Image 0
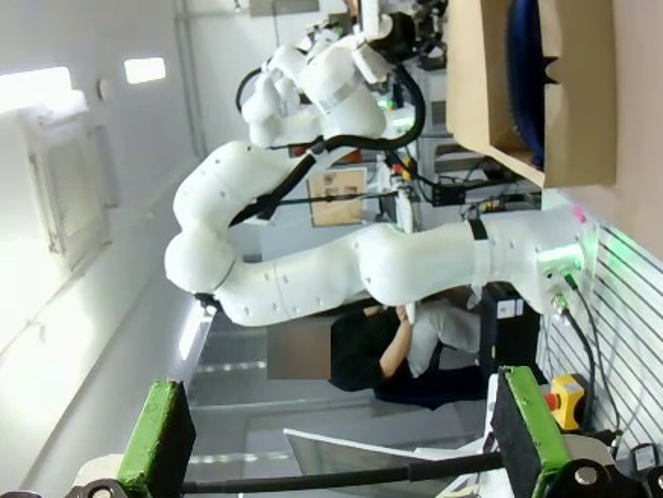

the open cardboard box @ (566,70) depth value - 49 centimetres
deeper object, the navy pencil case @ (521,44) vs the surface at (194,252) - The surface at (194,252)
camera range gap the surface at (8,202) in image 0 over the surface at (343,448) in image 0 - 128 centimetres
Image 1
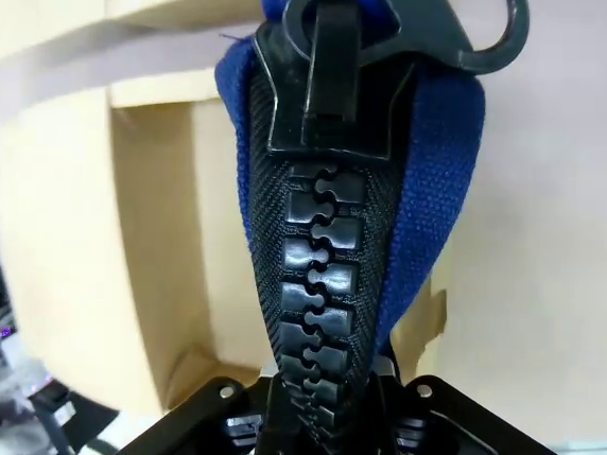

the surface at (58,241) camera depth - 24 centimetres
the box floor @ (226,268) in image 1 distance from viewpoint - 30 centimetres
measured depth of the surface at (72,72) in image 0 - 293 centimetres
